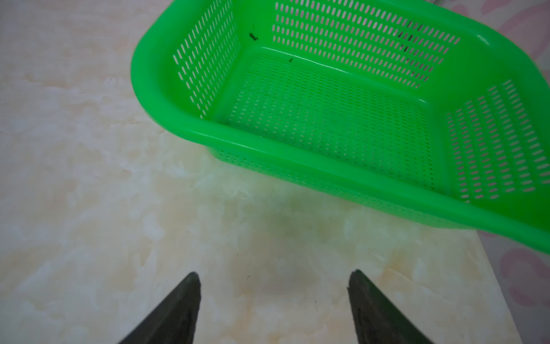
Input: How far off is the green basket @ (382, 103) from whoever took this picture?
Output: ~0.290 m
Input: How far must the end effector travel sideways and vertically to aim directly at the green basket?
Output: 0.168 m right and 0.044 m up
